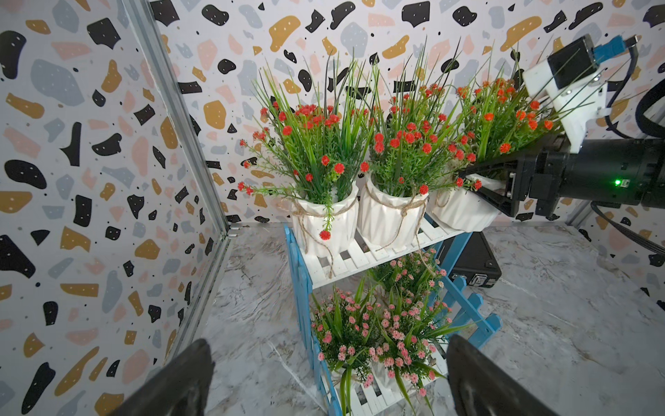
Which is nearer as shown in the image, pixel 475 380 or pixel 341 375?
pixel 475 380

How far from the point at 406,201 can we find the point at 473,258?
1.404 feet

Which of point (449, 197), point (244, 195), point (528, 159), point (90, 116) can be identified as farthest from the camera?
point (244, 195)

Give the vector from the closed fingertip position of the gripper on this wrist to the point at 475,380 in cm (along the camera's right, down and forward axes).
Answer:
(4.9, 0.1, -1.8)

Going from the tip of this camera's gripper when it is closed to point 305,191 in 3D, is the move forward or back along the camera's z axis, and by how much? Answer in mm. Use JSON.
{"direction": "forward", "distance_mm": 174}

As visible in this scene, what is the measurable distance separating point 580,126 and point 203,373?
1.073ft

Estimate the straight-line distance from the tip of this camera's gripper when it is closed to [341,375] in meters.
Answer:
0.35

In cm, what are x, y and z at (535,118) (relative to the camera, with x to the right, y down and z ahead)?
(21.4, -9.4, 24.0)

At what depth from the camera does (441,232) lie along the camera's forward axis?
359mm

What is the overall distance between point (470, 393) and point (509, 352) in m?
0.58

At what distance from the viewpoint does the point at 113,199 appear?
16.08 inches

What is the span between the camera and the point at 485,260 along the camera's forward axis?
23.23 inches

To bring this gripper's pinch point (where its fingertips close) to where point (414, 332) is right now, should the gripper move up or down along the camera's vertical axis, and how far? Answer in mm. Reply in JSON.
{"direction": "down", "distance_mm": 126}

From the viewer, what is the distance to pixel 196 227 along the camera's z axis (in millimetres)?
654

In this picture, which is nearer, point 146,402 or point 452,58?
point 146,402

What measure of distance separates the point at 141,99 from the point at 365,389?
0.69m

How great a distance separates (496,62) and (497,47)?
1.09 inches

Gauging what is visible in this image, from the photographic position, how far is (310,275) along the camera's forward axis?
0.30m

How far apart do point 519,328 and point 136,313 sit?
81.7 cm

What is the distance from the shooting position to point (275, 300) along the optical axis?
0.57 m

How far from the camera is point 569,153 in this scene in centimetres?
22.5

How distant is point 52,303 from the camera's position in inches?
12.47

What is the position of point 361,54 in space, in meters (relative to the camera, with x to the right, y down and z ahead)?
(0.073, -0.332, 0.513)

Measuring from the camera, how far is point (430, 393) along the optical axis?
44.2 centimetres

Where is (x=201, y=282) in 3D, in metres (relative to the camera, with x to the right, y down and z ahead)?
(-0.359, 0.177, 0.659)

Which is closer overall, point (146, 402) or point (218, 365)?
point (146, 402)

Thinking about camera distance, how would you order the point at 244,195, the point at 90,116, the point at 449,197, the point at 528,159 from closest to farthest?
the point at 528,159, the point at 449,197, the point at 90,116, the point at 244,195
